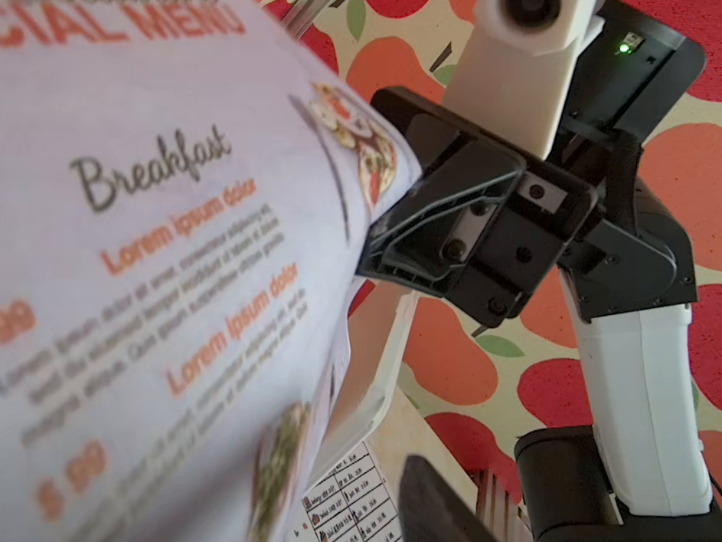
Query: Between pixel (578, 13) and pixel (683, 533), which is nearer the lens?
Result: pixel (578, 13)
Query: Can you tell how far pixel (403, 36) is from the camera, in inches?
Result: 30.3
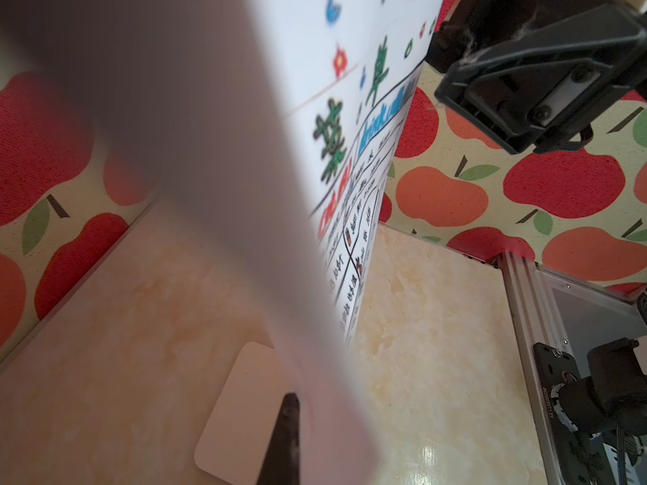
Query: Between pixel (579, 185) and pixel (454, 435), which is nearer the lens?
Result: pixel (454, 435)
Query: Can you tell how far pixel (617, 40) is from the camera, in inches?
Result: 5.1
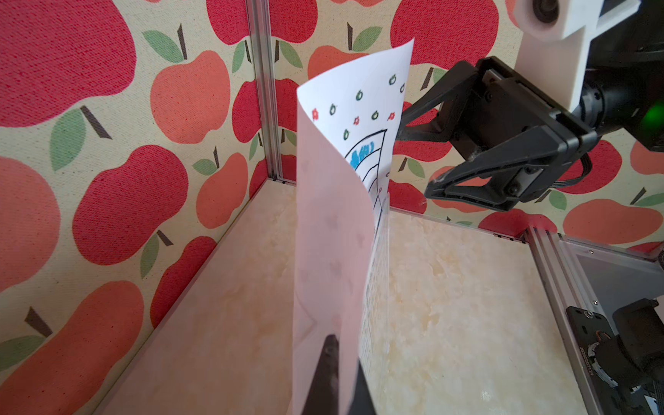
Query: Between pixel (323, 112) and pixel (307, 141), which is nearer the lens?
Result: pixel (307, 141)
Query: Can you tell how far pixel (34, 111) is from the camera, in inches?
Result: 10.4
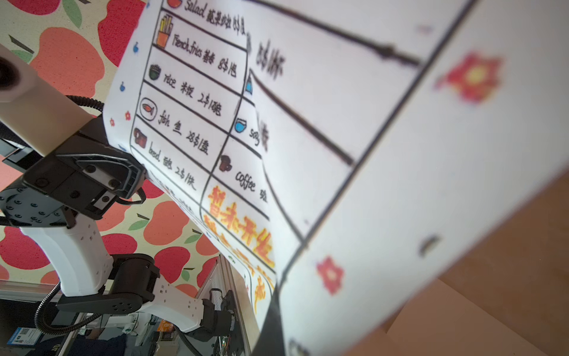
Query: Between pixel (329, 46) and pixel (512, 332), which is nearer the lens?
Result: pixel (329, 46)
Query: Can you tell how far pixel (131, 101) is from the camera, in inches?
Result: 5.5
